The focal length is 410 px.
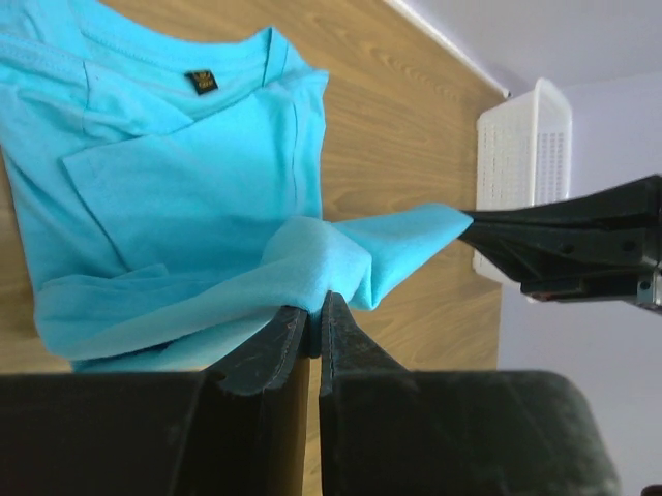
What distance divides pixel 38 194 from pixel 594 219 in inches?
12.78

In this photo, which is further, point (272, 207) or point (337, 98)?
point (337, 98)

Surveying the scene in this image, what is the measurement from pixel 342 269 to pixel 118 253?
0.164m

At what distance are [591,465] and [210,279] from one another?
0.266m

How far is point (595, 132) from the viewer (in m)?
0.764

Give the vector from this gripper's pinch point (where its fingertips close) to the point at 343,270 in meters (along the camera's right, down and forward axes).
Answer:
(0.010, -0.010, 0.011)

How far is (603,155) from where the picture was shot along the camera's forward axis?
0.759 metres

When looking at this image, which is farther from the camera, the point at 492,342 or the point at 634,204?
the point at 492,342

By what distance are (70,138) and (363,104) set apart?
29.8cm

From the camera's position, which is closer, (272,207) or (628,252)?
(628,252)

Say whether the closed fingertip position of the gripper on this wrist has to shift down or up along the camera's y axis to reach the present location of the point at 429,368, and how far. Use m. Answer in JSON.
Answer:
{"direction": "down", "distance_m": 0.157}

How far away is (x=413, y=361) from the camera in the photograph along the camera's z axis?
568 mm

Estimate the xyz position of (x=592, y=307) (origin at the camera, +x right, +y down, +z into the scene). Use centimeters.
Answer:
(50.5, 10.5, 78.4)

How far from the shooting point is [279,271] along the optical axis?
0.150m

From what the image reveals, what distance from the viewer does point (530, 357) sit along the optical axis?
0.858 meters

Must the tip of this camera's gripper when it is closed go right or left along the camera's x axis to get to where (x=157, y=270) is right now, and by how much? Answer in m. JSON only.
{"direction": "left", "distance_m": 0.107}

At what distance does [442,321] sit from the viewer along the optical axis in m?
0.634

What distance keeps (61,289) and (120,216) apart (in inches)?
2.21

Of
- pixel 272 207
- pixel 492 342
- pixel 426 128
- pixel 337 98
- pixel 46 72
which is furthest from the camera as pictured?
pixel 492 342

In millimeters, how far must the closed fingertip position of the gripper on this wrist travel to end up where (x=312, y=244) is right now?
28

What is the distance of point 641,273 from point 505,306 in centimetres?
66.6

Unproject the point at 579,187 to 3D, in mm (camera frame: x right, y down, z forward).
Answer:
(482, -130, 786)

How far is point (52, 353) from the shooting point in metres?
0.233

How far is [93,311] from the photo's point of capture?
0.727ft

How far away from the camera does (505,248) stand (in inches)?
11.38

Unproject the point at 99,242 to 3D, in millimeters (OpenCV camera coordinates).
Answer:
(-141, -7, 242)

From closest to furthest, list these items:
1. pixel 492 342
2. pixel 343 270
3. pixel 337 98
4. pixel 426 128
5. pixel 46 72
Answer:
1. pixel 343 270
2. pixel 46 72
3. pixel 337 98
4. pixel 426 128
5. pixel 492 342
